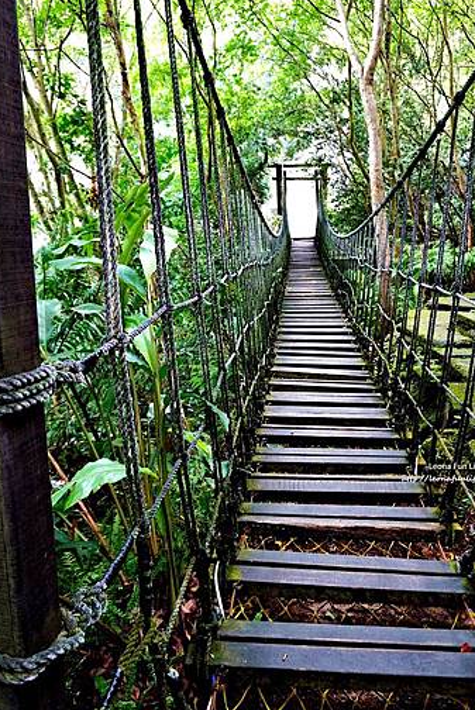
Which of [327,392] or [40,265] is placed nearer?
[40,265]

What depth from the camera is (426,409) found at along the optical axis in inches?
118

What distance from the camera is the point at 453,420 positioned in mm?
2472

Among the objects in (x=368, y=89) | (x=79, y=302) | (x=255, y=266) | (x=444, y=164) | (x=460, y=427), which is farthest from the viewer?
(x=444, y=164)

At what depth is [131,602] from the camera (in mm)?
1482

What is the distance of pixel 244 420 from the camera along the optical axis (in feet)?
7.06

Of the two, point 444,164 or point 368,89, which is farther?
point 444,164

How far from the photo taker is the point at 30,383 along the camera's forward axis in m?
0.45

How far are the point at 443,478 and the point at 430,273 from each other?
4.27m

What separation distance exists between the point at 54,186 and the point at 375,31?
2.90 m

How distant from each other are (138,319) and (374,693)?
3.63 ft

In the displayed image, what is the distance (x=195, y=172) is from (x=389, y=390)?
310 centimetres

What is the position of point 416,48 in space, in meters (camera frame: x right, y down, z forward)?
(2.31, -3.96, 6.92)

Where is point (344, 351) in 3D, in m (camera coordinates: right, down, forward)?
(0.79, -0.03, 4.03)

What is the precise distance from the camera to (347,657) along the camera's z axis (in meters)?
1.32

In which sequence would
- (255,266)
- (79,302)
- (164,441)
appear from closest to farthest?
1. (164,441)
2. (79,302)
3. (255,266)

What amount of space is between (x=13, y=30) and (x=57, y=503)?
0.74 meters

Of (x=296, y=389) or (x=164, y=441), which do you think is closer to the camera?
(x=164, y=441)

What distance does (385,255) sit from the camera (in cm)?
456

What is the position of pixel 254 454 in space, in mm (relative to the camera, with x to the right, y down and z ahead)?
(73, 429, 2393)

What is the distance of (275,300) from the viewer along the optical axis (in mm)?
4842

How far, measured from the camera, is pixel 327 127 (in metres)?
9.15

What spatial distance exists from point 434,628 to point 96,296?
1.47 meters
